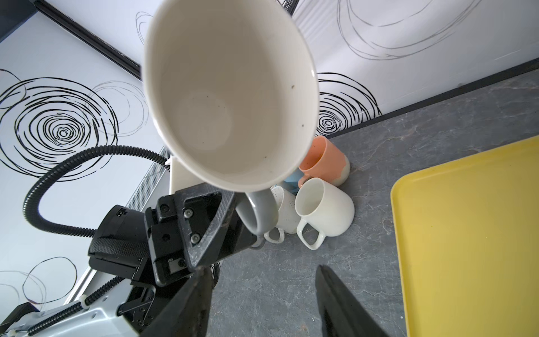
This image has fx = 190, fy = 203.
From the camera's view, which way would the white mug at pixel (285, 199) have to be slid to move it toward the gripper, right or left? Left.
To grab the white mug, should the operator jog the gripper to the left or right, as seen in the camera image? Right.
